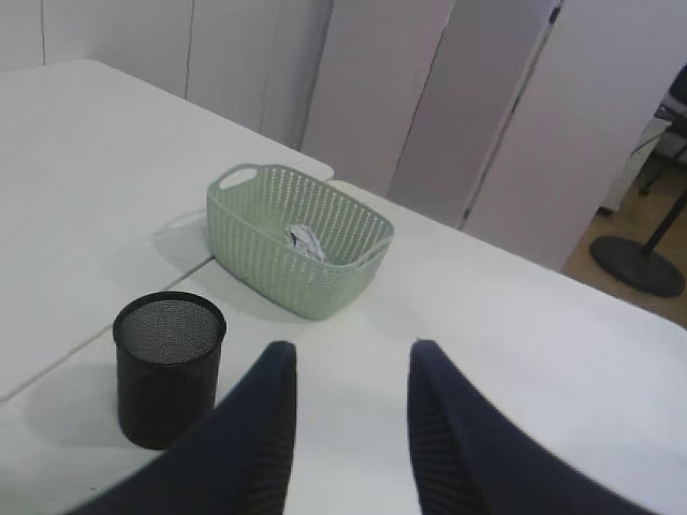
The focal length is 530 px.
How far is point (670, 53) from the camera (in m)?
1.466
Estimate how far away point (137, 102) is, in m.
0.959
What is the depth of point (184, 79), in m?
1.333
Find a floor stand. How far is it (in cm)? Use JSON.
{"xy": [639, 262], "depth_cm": 227.9}
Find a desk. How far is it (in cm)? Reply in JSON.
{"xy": [515, 354], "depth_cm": 63.5}
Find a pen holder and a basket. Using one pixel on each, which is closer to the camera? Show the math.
Pen holder: at (169, 370), depth ≈ 38.5 cm
Basket: at (291, 258), depth ≈ 55.4 cm
Depths: 38.5 < 55.4
Answer: pen holder
